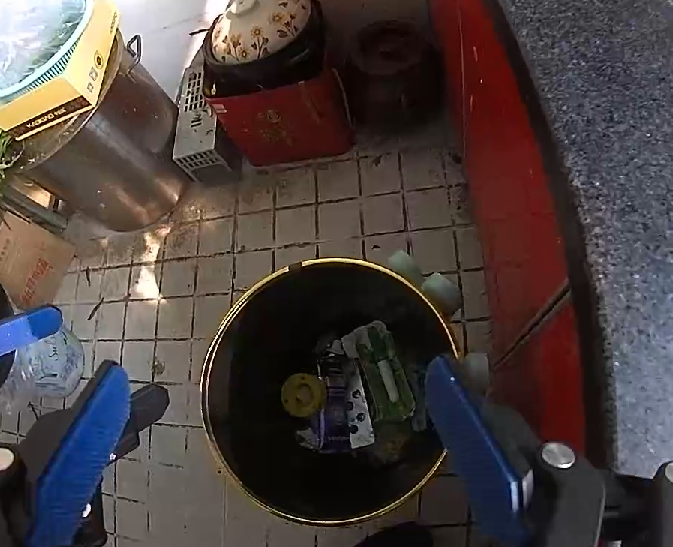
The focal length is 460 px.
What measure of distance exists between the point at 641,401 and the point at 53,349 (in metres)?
1.147

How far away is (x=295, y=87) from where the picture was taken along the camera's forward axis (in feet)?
2.715

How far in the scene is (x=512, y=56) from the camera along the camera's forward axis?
0.549ft

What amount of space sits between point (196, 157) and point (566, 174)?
3.214ft

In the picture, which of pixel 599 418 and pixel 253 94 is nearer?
pixel 599 418

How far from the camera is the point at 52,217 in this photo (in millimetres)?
1144

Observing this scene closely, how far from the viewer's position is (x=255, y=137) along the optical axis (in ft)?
3.233

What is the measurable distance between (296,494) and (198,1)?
3.295ft

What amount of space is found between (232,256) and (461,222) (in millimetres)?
521

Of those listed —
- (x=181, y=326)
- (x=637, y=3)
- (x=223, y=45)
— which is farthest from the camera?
(x=181, y=326)

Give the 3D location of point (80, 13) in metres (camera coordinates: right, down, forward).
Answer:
(-0.487, -0.507, 0.687)

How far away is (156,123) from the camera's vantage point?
38.22 inches

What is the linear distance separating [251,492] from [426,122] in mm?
908

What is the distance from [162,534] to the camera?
2.876ft

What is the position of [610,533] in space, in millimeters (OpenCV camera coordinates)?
(58, 54, 71)

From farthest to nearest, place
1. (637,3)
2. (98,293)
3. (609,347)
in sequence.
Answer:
(98,293) → (637,3) → (609,347)

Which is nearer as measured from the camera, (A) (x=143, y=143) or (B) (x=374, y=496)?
(B) (x=374, y=496)

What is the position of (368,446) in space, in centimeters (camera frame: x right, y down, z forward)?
(4.5, 22.5, 57.1)

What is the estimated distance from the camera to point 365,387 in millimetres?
589

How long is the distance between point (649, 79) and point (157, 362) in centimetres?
106.6

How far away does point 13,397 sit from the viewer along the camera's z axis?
105.7 cm

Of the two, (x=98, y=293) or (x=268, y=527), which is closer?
(x=268, y=527)

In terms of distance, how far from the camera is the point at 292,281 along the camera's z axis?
0.457 m
